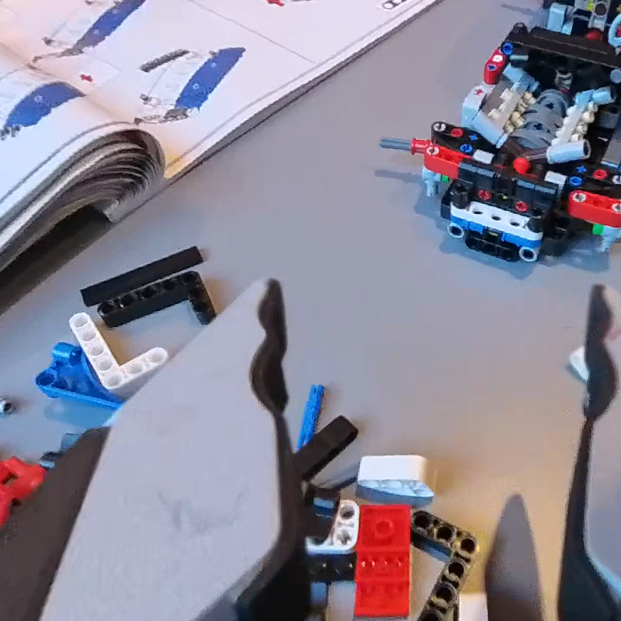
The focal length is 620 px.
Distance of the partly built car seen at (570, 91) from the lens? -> 26.5 centimeters
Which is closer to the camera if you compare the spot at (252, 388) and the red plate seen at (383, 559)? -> the spot at (252, 388)
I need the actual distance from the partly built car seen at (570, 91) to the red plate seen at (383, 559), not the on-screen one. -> 21.4 centimeters
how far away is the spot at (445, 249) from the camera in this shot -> 26.2 centimeters
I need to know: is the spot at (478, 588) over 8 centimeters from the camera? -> yes
